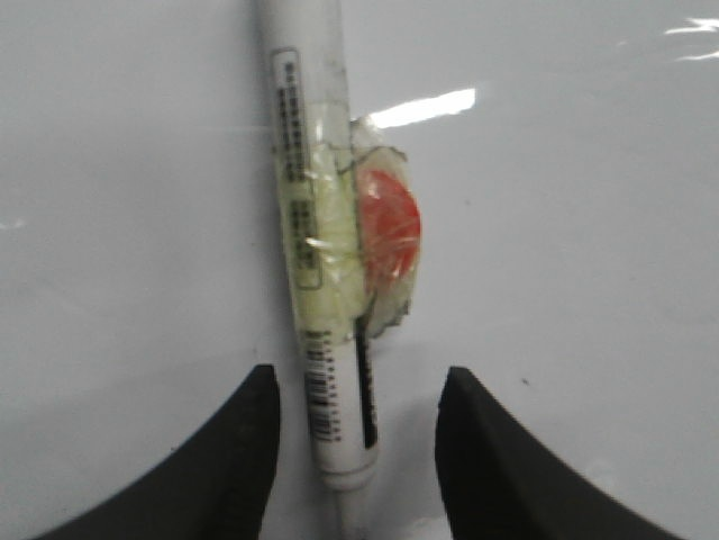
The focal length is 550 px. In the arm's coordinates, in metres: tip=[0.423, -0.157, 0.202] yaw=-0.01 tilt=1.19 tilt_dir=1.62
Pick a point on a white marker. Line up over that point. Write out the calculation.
White marker: at (303, 28)
Where the gripper would land: (358, 405)
Error right in the image ~ -0.002 m
Error up in the image ~ 0.037 m
Image right, in the arm's axes = (cos(yaw), sin(yaw)) = (cos(-0.01), sin(-0.01)) = (1.000, -0.010)
Image up, in the arm's axes = (-sin(yaw), cos(yaw)) = (0.010, 1.000)
Move = error right * image right + error up * image up = -0.002 * (1.000, -0.010) + 0.037 * (0.010, 1.000) = (-0.002, 0.037) m
Goal = tip + move = (0.423, -0.157) + (-0.002, 0.037) = (0.421, -0.120) m
Length of the move = sqrt((-0.002)**2 + 0.037**2) = 0.037 m
Already lined up (within 0.02 m)? 0.037 >= 0.02, so no
